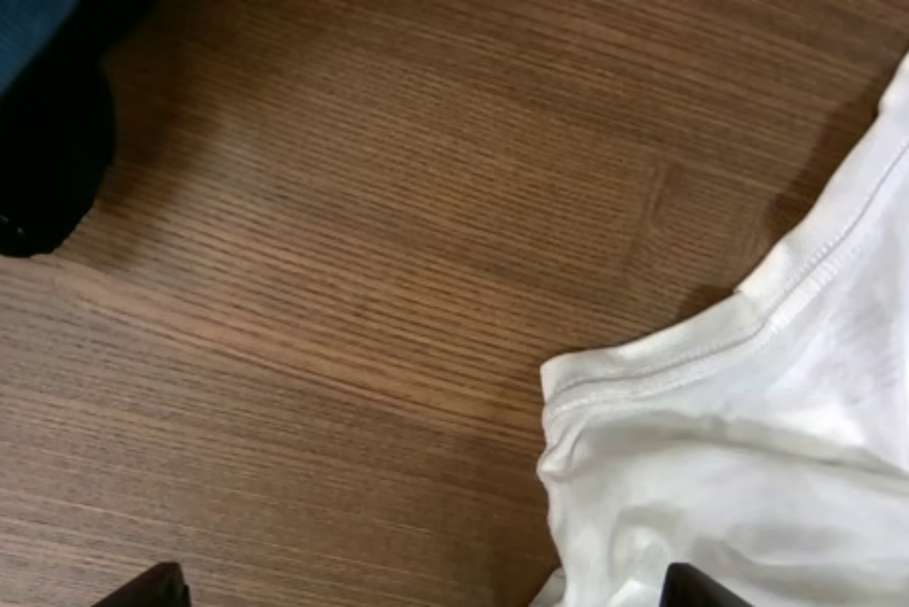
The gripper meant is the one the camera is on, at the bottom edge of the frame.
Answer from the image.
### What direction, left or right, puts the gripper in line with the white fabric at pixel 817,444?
Right

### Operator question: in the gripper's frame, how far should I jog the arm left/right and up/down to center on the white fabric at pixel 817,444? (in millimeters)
Right: 133 millimetres, then down: 50 millimetres

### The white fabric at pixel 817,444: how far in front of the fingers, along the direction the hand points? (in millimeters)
117 millimetres

